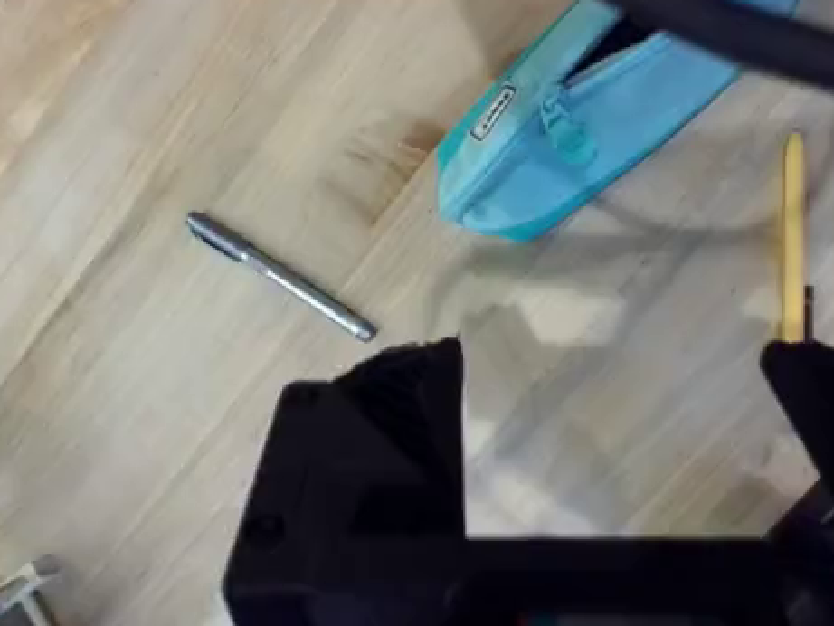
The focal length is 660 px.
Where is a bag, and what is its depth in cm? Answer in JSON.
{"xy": [596, 109], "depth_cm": 30.5}
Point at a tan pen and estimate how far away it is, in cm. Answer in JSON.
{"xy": [791, 228], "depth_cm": 35.7}
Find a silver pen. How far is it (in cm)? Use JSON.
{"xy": [283, 277], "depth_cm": 41.3}
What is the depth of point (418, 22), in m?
0.397
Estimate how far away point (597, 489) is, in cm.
38.4
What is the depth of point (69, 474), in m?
0.447
